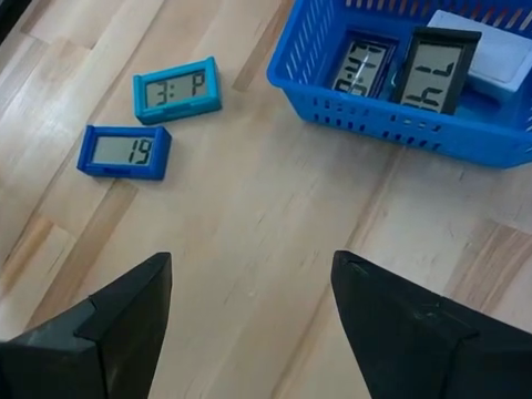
Does a rightward nudge carry the blue basket near (514, 133) away from the centre or toward the centre of the image?
away from the centre
Because of the blue basket near (514, 133), which side of the frame is the risky lane, left or right?
right
